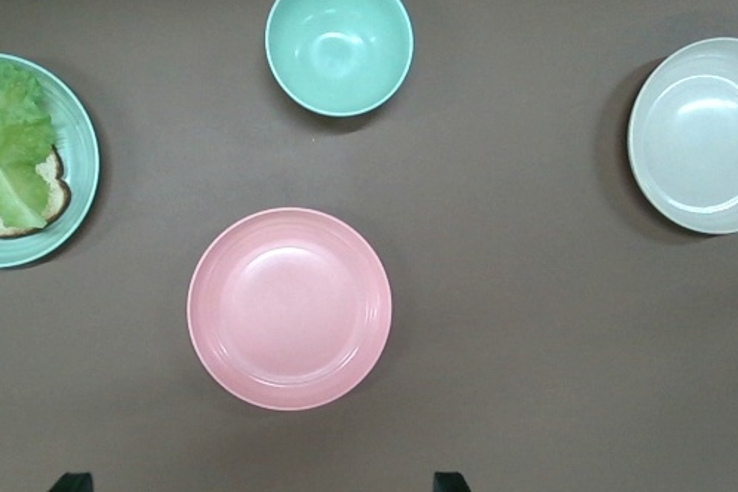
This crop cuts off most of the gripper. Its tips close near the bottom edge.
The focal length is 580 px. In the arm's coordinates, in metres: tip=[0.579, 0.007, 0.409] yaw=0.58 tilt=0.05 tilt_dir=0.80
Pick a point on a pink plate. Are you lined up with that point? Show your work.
Pink plate: pixel (291, 295)
Going straight down, the gripper lands at: (269, 300)
Error right in the picture ≈ 0.022 m
Error up in the picture ≈ 0.005 m
Picture right, in the arm's axes = (cos(yaw), sin(yaw)) = (cos(0.58), sin(0.58)) = (0.836, 0.548)
Picture up, in the arm's axes = (-sin(yaw), cos(yaw)) = (-0.548, 0.836)
Move = error right * picture right + error up * picture up = 0.022 * (0.836, 0.548) + 0.005 * (-0.548, 0.836) = (0.016, 0.016) m
Goal = tip + move = (0.579, 0.007) + (0.016, 0.016) = (0.595, 0.023) m
Length of the move = sqrt(0.016^2 + 0.016^2) = 0.023 m
Lined up (within 0.02 m)? 0.023 >= 0.02, so no
